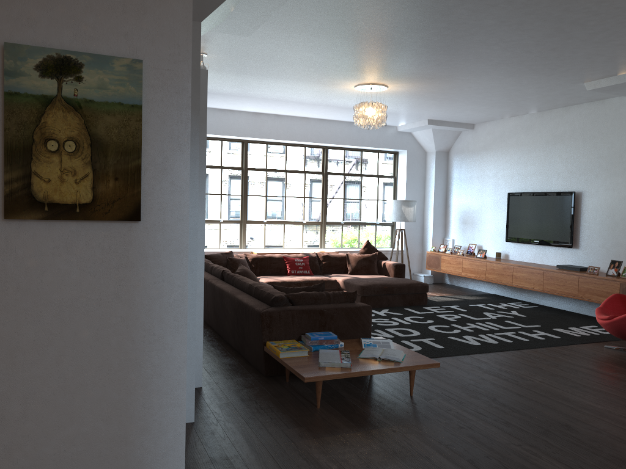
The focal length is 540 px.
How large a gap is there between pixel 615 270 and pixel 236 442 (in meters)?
5.79

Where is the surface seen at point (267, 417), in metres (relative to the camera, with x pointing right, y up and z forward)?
(-0.30, -1.22, 3.61)

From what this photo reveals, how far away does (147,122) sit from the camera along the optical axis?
2.06 meters

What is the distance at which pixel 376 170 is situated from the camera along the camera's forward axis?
35.0ft

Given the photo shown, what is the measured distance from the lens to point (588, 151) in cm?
763

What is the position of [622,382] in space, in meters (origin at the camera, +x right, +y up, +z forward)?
(2.62, -1.25, 4.58)

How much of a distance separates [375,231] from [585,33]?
6.33 m

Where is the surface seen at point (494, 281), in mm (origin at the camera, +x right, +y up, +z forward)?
(2910, -748, 8674)

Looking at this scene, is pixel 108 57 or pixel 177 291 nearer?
pixel 108 57

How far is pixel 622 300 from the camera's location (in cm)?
590

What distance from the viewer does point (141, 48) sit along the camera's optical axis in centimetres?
204

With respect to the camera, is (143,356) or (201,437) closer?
(143,356)

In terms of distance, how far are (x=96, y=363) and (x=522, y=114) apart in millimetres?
8232

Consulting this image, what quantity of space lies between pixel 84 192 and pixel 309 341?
2679 mm

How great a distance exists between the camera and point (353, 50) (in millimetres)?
5434

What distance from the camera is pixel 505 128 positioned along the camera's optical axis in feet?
29.9

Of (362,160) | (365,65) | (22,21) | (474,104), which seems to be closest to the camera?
(22,21)

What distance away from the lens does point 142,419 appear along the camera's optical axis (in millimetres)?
2119

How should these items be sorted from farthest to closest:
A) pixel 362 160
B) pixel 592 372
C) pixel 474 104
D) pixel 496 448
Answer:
pixel 362 160, pixel 474 104, pixel 592 372, pixel 496 448

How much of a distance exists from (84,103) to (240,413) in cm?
243

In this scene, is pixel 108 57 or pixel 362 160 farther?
pixel 362 160

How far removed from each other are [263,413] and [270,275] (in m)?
4.75

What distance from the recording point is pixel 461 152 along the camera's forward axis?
33.3 feet
